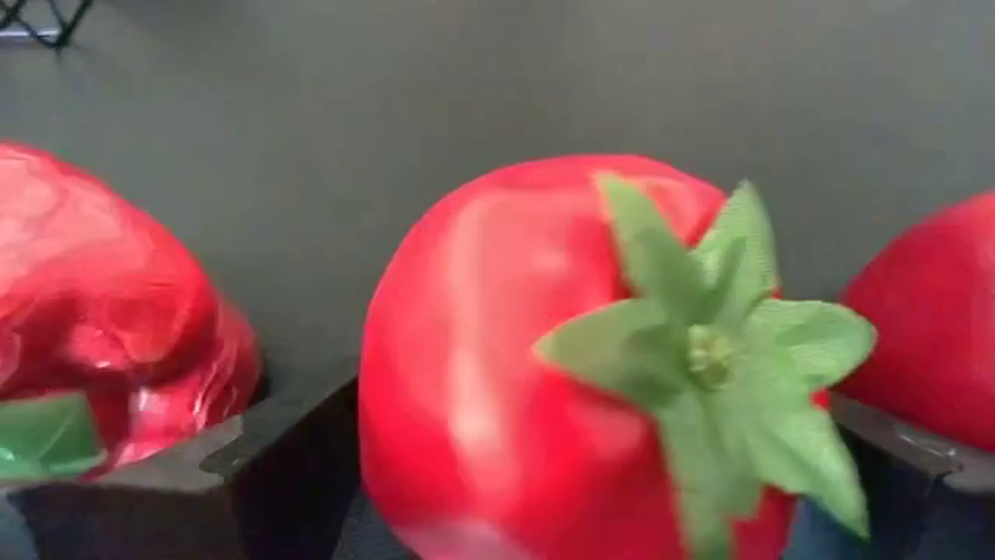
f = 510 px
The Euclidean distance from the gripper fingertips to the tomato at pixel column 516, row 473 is 5.1 cm.
